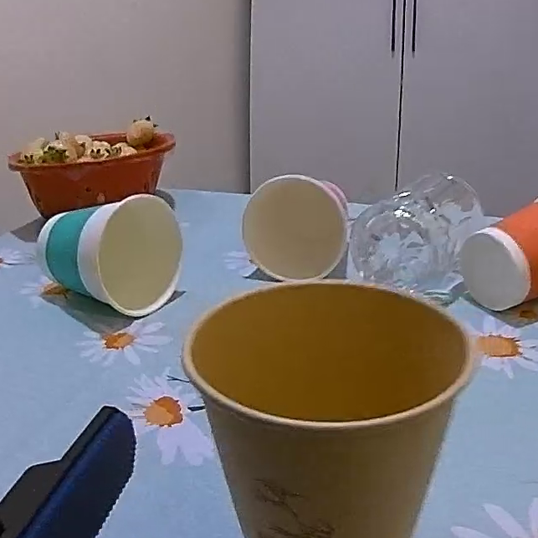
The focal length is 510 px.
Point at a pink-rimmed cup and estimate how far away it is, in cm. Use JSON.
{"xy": [297, 226], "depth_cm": 35.9}
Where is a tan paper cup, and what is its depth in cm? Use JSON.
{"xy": [331, 439], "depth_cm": 9.6}
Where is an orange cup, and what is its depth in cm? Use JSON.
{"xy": [535, 260], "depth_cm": 30.9}
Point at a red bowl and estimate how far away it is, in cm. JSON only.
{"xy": [91, 171], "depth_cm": 42.7}
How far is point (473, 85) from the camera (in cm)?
151.0
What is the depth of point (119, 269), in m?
0.290
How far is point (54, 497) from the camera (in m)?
0.074
